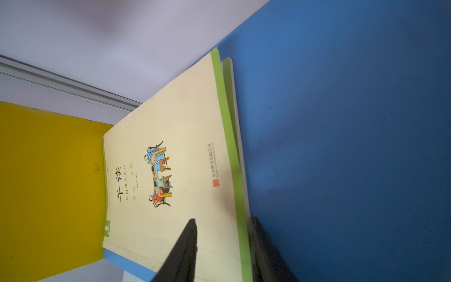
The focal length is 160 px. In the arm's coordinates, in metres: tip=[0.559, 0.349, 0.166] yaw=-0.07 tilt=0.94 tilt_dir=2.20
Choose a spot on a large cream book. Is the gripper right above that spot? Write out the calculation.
Large cream book: pixel (176, 178)
Spot straight below the gripper: (234, 223)
Error right in the image ≈ -0.063 m
Error up in the image ≈ 0.026 m
Image right, in the arm's axes = (cos(yaw), sin(yaw)) = (cos(-0.07), sin(-0.07)) = (0.998, -0.070)
Image up, in the arm's axes = (-sin(yaw), cos(yaw)) = (0.070, 0.998)
Move = error right × image right + error up × image up = -0.063 × (0.998, -0.070) + 0.026 × (0.070, 0.998) = (-0.061, 0.030) m
Goal = tip + move = (0.559, 0.349) + (-0.061, 0.030) = (0.498, 0.379) m
Length of the move = √((-0.061)² + 0.030²) = 0.068 m
Lined up (within 0.02 m)? 0.068 ≥ 0.02, so no
